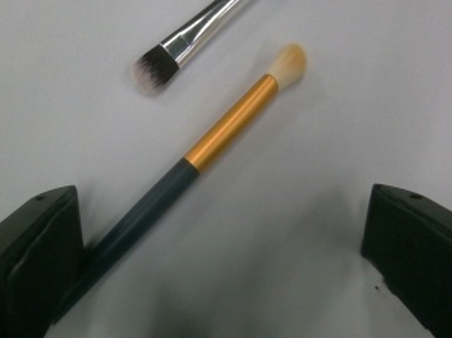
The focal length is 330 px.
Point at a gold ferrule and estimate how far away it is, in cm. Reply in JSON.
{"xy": [203, 154], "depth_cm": 9.7}
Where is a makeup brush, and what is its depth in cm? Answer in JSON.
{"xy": [285, 72], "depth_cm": 10.2}
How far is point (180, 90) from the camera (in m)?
0.104
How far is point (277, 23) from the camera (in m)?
0.108
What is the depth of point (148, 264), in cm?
9.7
